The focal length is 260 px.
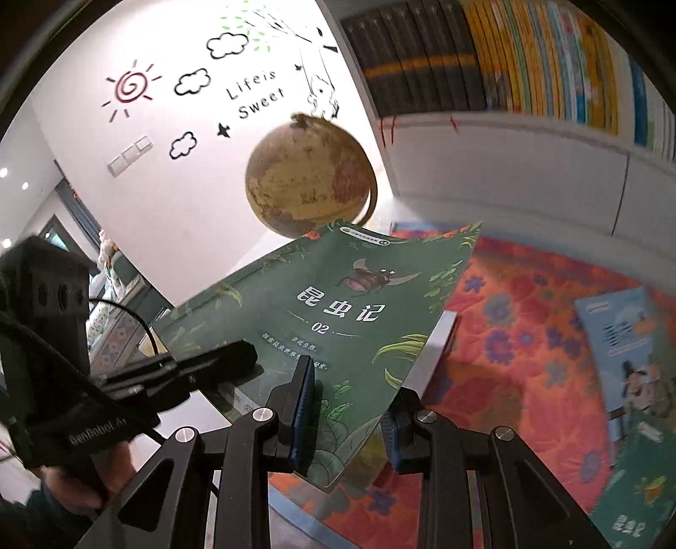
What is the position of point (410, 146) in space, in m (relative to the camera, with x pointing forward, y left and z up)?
(0.428, -0.134, 0.295)

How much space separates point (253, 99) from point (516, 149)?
1550 mm

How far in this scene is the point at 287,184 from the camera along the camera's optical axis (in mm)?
288

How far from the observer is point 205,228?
4.070ft

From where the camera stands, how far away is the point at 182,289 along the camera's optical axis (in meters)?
1.232

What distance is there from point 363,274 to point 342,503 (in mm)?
227

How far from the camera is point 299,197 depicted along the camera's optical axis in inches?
11.66

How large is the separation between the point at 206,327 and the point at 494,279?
33.3 centimetres

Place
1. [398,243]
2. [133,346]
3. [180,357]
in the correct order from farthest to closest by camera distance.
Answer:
[133,346] > [398,243] > [180,357]

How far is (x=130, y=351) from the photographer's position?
1094mm

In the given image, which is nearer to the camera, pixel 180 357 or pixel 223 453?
pixel 223 453

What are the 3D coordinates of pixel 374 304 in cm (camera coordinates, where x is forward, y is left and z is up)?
(16.9, -2.2, -0.3)

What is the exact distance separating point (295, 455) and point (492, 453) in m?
0.060

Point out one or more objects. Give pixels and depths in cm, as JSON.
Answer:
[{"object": "floral mat", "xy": [507, 338], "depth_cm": 25.3}, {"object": "globe", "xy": [306, 182], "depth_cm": 28.6}]

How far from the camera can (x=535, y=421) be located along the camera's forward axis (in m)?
0.186

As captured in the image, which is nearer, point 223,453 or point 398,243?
point 223,453

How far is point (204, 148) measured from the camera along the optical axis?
3.562ft

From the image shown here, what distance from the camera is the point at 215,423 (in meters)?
0.322
